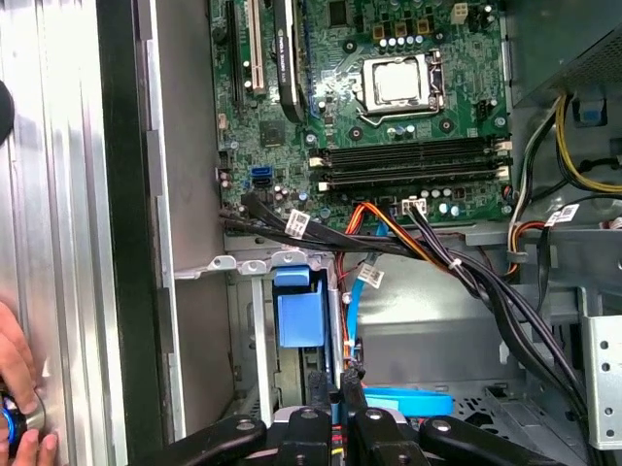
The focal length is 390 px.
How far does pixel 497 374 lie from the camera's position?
0.333 meters

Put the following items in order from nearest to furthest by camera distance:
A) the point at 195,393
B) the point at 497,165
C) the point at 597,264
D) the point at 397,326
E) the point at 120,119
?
1. the point at 120,119
2. the point at 597,264
3. the point at 195,393
4. the point at 497,165
5. the point at 397,326

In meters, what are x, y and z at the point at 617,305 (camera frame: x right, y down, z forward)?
(0.163, 0.036, 0.202)

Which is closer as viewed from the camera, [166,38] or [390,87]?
[166,38]

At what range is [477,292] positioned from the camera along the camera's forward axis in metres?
0.260

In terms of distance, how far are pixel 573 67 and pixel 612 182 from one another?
0.404 feet

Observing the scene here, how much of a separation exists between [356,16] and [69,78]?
0.904 feet

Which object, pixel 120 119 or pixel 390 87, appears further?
pixel 390 87

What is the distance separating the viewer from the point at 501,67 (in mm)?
315

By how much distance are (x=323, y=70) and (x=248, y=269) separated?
0.702ft

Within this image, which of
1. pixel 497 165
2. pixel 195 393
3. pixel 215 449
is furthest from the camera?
pixel 497 165

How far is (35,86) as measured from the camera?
368 mm

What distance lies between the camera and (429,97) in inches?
12.50

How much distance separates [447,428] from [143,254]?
0.143 meters

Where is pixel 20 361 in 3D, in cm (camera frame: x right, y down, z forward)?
(-26.5, 11.4, 34.7)

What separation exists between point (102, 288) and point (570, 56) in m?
0.414

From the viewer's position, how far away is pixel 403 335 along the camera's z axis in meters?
0.340

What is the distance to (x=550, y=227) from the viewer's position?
0.253 m

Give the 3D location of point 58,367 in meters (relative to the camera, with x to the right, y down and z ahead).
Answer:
(-0.243, 0.125, 0.366)

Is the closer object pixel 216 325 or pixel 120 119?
pixel 120 119

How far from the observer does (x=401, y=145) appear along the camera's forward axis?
12.38 inches

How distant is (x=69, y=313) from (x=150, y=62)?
0.935ft

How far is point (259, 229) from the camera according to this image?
0.276 meters
